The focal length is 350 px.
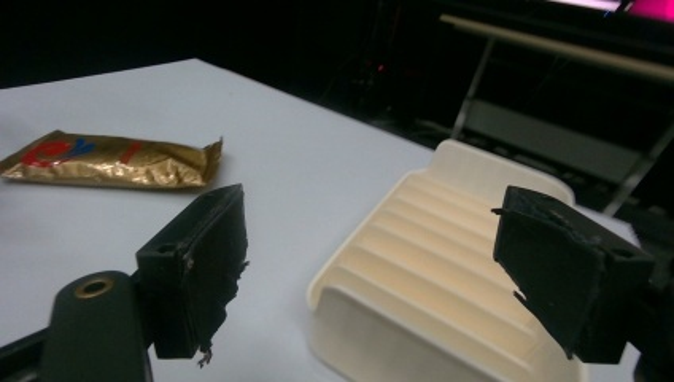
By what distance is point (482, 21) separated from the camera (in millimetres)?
1065

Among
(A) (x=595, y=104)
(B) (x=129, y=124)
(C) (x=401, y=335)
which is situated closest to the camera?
(C) (x=401, y=335)

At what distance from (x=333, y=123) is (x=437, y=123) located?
1806mm

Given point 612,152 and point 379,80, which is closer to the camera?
point 612,152

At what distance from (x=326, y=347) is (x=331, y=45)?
5.764ft

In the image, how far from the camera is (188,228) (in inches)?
2.94

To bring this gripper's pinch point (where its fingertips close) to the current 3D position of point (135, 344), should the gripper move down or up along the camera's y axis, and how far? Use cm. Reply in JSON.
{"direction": "down", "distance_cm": 1.7}

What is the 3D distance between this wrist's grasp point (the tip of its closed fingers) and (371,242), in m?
0.16

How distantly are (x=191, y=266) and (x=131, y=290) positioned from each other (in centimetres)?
1.1

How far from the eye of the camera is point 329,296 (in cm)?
18.4

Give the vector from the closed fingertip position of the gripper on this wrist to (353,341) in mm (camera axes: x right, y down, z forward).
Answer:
(1, 78, 82)

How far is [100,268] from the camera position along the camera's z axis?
26.6 centimetres

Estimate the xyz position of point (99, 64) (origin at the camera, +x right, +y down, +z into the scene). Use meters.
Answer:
(-0.726, -0.386, 1.050)

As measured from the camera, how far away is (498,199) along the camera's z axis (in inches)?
13.45

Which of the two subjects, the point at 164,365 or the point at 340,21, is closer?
the point at 164,365

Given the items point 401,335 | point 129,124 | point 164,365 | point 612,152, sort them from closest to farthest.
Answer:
point 401,335
point 164,365
point 129,124
point 612,152

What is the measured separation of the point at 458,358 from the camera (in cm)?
15.7

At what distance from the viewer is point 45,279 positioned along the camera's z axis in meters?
0.25

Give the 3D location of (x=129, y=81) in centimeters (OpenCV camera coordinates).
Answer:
(-34.3, -18.0, 57.0)

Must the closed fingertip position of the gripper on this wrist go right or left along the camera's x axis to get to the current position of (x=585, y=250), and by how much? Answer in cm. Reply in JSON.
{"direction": "right", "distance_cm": 3.9}

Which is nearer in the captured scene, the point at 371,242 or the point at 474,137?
the point at 371,242

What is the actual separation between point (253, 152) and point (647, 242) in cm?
195.8

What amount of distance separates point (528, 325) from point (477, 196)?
0.16 meters

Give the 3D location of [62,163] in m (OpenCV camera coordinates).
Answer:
(-0.263, -0.026, 0.329)

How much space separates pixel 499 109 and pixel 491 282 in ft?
5.42

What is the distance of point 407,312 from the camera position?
0.21 m

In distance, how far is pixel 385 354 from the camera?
0.18m
